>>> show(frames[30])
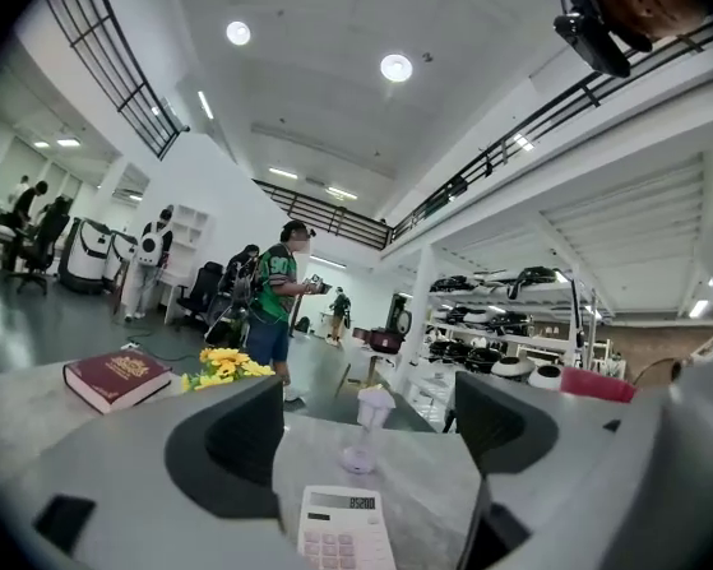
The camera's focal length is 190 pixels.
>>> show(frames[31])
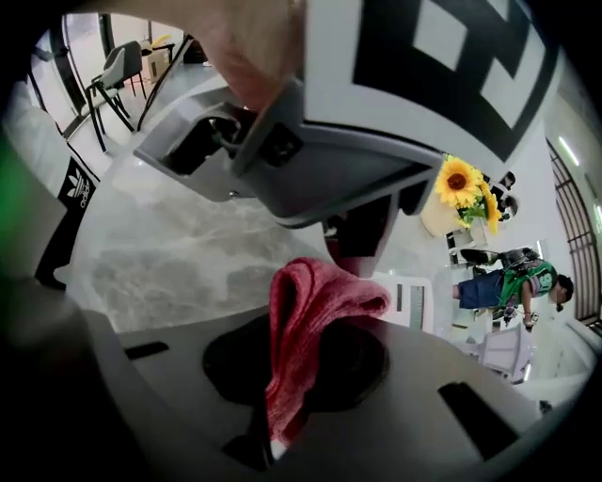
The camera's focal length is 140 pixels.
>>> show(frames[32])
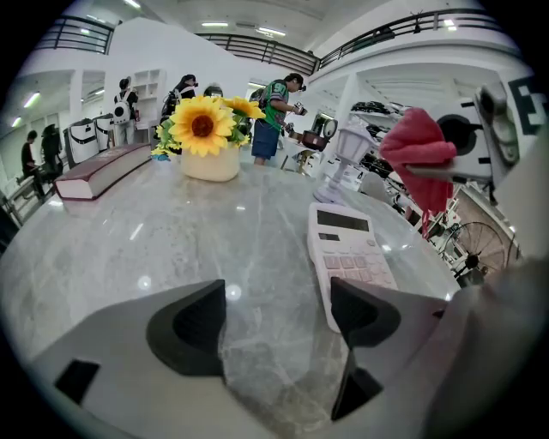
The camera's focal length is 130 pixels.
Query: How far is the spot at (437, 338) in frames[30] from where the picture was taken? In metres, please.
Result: About 2.68 meters.
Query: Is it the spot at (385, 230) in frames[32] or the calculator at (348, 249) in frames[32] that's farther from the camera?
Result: The spot at (385, 230) in frames[32].
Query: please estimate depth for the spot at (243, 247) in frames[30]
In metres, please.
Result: 3.26 meters from the camera.
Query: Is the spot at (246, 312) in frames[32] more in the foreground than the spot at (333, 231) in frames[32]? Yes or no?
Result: Yes
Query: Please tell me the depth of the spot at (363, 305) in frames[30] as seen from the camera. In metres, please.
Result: About 5.76 meters from the camera.
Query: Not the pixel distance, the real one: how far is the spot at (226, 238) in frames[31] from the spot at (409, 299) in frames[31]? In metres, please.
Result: About 0.20 meters apart.
